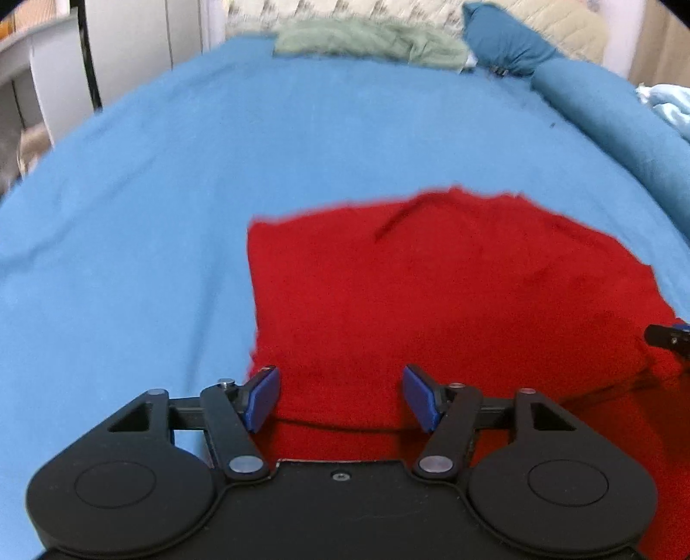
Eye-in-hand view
Query: Check if point (589,356) is closer to camera than point (409,399). Return JSON.
Result: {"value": false}
Query: Estimate depth: point (227,405). Report lengths in cm. Return JSON.
Result: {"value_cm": 8.7}
Query: depth from camera for point (547,499)
Report lengths in cm. Return JSON.
Result: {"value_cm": 4.2}
Query: What's the distance from my viewpoint to point (291,281) in cm? Return JSON.
Result: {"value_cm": 19.9}
Query: Can you tell if point (96,323) is more than 10 cm away from the camera? Return JSON.
Result: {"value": true}
Query: Estimate the distance that separates point (547,499) and point (409,399). Report lengths in cm. Return JSON.
Result: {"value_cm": 8.6}
